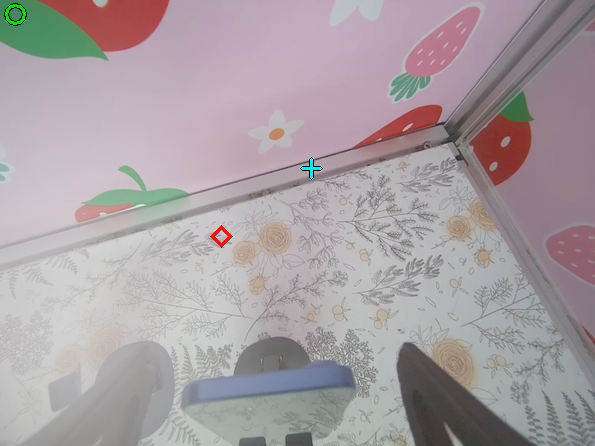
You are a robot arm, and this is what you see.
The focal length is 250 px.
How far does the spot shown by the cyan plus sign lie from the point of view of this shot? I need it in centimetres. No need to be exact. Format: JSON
{"answer_cm": 35}
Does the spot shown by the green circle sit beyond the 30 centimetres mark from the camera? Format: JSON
{"answer": false}
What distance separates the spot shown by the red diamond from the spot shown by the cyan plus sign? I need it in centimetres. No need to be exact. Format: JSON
{"answer_cm": 15}
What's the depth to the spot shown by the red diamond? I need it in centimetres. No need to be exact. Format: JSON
{"answer_cm": 30}
